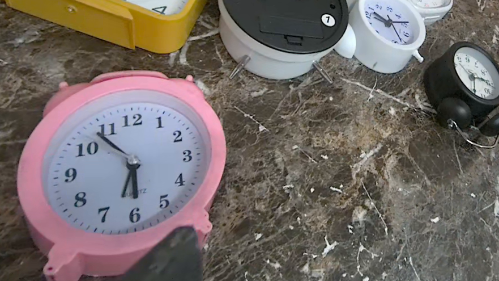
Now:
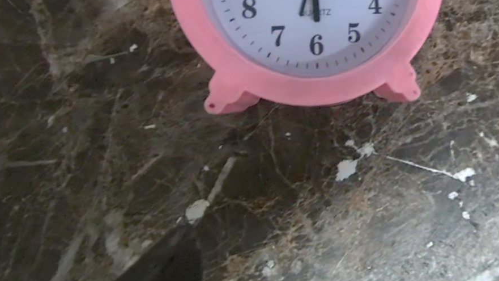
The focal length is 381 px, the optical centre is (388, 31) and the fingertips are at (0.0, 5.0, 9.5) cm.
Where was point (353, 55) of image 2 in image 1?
[164, 217]
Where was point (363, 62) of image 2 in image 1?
[171, 217]
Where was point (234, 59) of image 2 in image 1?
[71, 232]
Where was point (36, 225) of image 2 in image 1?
out of view
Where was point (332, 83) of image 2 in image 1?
[148, 233]
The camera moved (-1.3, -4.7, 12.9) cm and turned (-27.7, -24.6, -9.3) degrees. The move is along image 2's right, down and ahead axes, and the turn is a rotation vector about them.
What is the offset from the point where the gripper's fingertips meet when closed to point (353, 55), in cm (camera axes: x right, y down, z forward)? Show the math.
Same point in image 1: (164, 217)
Lens distortion: small, but non-square pixels can throw off triangulation
Depth ~ 15.4 cm
Right of the camera = (x - centre x) * depth / focal length = (353 - 388) * 15.4 / 381 = -1.4 cm
Down from the camera = (y - centre y) * depth / focal length = (55 - 31) * 15.4 / 381 = 1.0 cm
From the fingertips = (right, down, depth) - fingertips = (-1.4, 1.0, 15.4) - (0.0, 5.0, 9.5) = (-1.4, -4.0, 5.9) cm
Between the fingers? no
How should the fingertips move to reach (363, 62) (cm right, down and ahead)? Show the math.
Same point in image 1: (171, 217)
Lens distortion: small, but non-square pixels can throw off triangulation
Depth ~ 15.0 cm
Right of the camera = (x - centre x) * depth / focal length = (363 - 388) * 15.0 / 381 = -1.0 cm
Down from the camera = (y - centre y) * depth / focal length = (62 - 31) * 15.0 / 381 = 1.2 cm
From the fingertips = (right, down, depth) - fingertips = (-1.0, 1.2, 15.0) - (0.0, 5.0, 9.5) = (-1.0, -3.8, 5.5) cm
Between the fingers? no
